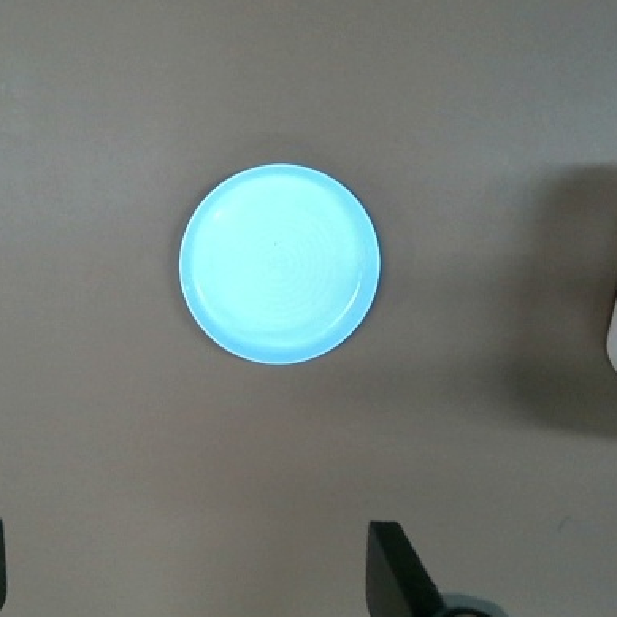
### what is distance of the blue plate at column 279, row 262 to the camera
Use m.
Depth: 0.586 meters.

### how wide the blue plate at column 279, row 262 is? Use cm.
About 18.8 centimeters.

